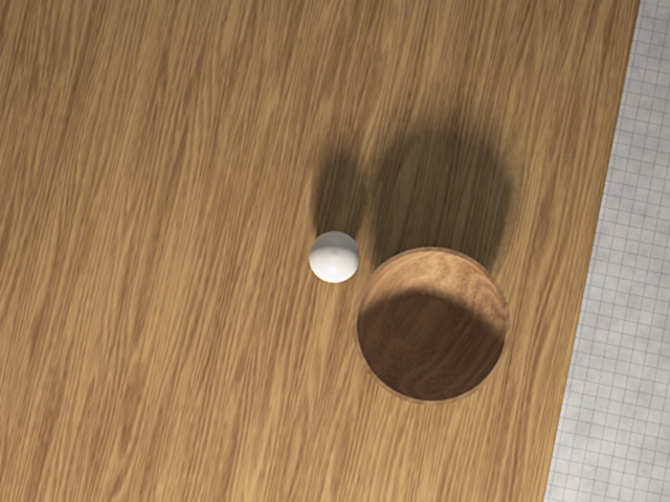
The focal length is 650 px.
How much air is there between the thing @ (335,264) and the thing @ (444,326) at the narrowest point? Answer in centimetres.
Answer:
1.8
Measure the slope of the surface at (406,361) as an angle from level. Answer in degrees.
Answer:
45
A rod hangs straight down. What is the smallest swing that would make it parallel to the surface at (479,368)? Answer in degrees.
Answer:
28
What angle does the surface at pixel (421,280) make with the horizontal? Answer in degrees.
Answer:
45
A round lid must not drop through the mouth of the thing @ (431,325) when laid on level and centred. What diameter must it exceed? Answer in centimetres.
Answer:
11.0
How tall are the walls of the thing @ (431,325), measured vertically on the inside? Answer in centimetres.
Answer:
4.4
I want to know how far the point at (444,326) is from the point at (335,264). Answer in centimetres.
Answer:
10.6
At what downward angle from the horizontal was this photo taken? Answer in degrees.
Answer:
87
